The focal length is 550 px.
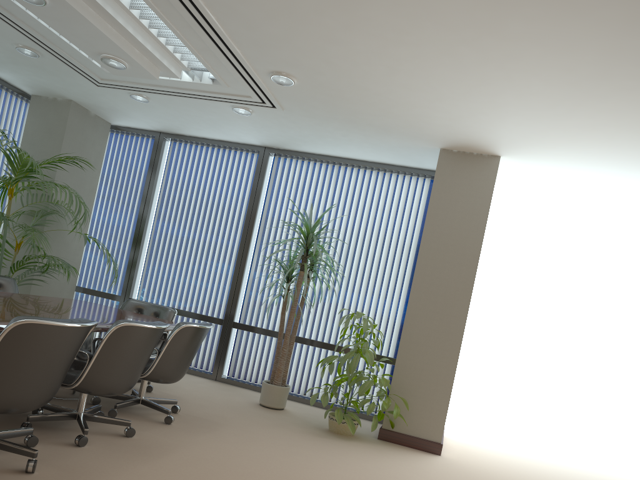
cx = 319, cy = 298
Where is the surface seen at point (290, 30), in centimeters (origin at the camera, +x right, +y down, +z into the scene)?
(-20, -187, 384)

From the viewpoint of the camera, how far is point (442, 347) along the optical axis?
5.52 metres

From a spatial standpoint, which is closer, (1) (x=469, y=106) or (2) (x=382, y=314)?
(1) (x=469, y=106)

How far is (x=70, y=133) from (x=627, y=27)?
20.1 ft

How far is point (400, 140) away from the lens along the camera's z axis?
18.6ft

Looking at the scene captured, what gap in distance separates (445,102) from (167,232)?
4.33 metres

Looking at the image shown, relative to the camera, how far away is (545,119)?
4.41 m

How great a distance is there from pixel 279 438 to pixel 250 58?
10.4 ft

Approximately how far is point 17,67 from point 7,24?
4.22 ft

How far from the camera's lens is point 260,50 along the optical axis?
4.25m

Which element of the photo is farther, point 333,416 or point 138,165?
point 138,165

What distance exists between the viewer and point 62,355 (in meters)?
2.98

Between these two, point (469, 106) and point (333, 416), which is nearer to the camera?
point (469, 106)

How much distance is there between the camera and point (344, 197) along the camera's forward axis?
683 centimetres

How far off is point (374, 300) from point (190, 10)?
3.82m

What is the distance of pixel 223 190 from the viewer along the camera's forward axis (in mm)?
7253

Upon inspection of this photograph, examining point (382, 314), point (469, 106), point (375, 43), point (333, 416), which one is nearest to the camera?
point (375, 43)

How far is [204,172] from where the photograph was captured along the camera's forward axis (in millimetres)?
7335

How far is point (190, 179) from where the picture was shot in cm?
740

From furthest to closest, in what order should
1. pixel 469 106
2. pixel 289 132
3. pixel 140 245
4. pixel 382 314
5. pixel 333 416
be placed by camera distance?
pixel 140 245 > pixel 382 314 > pixel 289 132 > pixel 333 416 > pixel 469 106

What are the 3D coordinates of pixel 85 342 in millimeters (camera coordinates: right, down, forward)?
(-1994, 370, 4682)

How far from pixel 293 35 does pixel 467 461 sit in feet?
13.6

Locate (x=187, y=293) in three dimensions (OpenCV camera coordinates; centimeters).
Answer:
(-176, -7, 731)
